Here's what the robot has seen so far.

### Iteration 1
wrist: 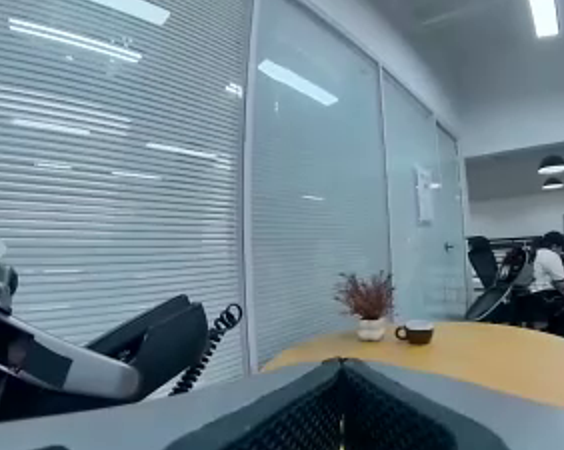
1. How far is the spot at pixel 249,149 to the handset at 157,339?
The estimated distance from the handset at 157,339 to the spot at pixel 249,149 is 0.982 m.

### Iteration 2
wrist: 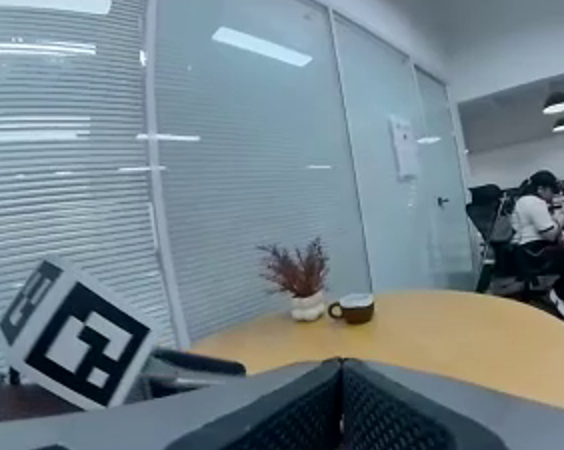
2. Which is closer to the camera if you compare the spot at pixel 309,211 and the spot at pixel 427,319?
In this photo, of the spot at pixel 309,211 and the spot at pixel 427,319, the one closer to the camera is the spot at pixel 427,319.
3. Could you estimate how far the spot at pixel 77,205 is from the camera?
Measured from the camera, the spot at pixel 77,205 is 0.878 m away.
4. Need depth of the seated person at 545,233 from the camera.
Looking through the camera, the seated person at 545,233 is about 1.542 m away.
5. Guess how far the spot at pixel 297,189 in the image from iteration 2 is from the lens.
The camera is separated from the spot at pixel 297,189 in the image from iteration 2 by 1.389 m.
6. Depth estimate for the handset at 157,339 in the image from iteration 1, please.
The distance between the lens and the handset at 157,339 in the image from iteration 1 is 0.212 m.
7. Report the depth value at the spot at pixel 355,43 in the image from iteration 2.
By my estimate, the spot at pixel 355,43 in the image from iteration 2 is 1.795 m from the camera.
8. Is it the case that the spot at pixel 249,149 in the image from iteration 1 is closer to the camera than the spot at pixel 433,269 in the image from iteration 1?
yes
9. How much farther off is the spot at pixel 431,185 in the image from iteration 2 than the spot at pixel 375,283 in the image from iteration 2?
The camera's distance to the spot at pixel 431,185 in the image from iteration 2 is greater than its distance to the spot at pixel 375,283 in the image from iteration 2 by 0.598 m.
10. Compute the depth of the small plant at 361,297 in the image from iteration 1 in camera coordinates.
From where the picture was taken, the small plant at 361,297 in the image from iteration 1 is about 1.038 m away.
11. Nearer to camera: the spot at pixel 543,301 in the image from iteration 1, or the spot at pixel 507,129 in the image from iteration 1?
Between the spot at pixel 543,301 in the image from iteration 1 and the spot at pixel 507,129 in the image from iteration 1, the one closer to the camera is the spot at pixel 543,301 in the image from iteration 1.
